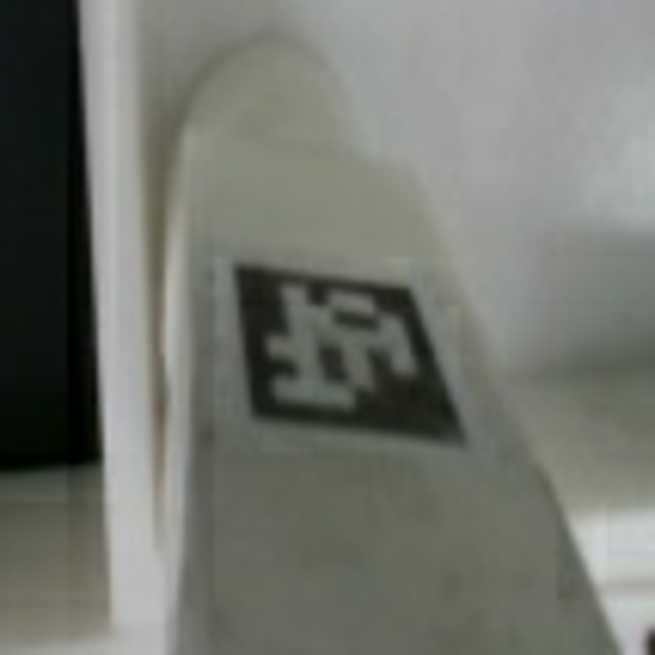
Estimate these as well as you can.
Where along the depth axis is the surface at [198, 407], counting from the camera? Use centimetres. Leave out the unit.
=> 8.6
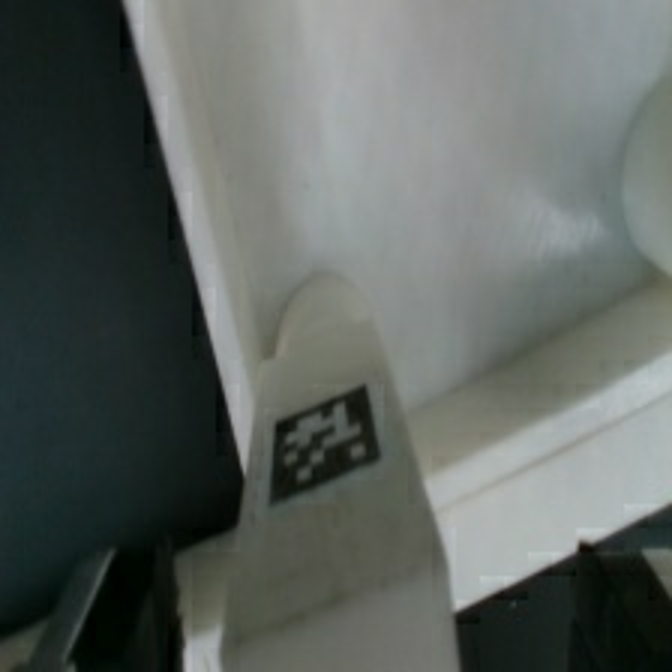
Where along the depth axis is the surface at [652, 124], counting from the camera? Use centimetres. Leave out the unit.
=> 14.0
